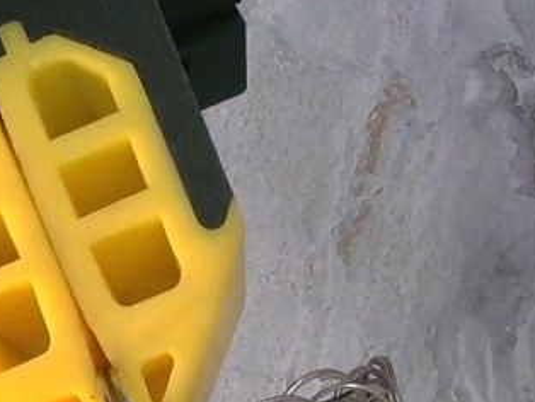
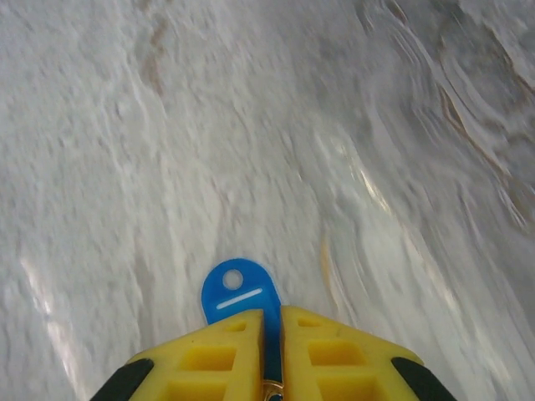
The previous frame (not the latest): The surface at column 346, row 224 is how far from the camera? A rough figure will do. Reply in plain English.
About 333 millimeters from the camera.
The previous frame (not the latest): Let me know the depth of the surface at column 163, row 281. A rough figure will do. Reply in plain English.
It's roughly 97 millimeters from the lens.
